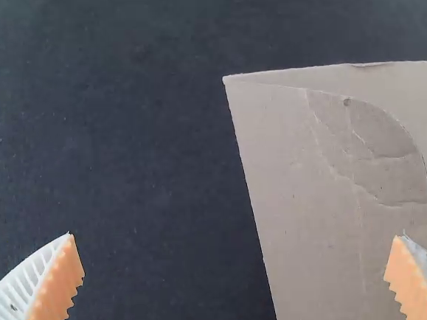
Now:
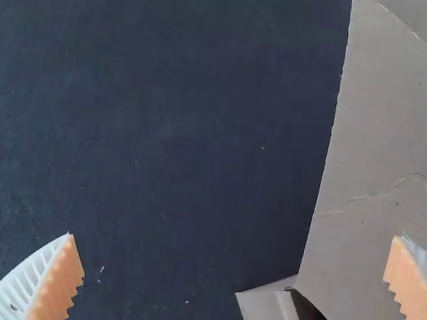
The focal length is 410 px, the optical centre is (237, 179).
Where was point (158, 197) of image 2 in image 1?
[155, 262]
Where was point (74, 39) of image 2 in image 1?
[70, 103]
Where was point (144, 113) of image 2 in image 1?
[140, 180]
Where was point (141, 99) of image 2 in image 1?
[136, 166]
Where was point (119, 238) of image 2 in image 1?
[120, 300]
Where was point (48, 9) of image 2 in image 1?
[43, 71]
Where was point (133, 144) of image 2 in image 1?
[130, 211]
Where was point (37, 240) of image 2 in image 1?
hidden
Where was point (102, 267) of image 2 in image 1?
out of view
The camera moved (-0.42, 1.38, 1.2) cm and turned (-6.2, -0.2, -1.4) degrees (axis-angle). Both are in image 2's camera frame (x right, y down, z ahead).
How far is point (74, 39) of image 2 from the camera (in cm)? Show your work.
Match in image 1: (70, 103)
Lens distortion: too large to triangulate
Depth ≈ 27.8 cm
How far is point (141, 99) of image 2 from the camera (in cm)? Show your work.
Match in image 1: (136, 166)
Lens distortion: too large to triangulate
Depth ≈ 27.4 cm
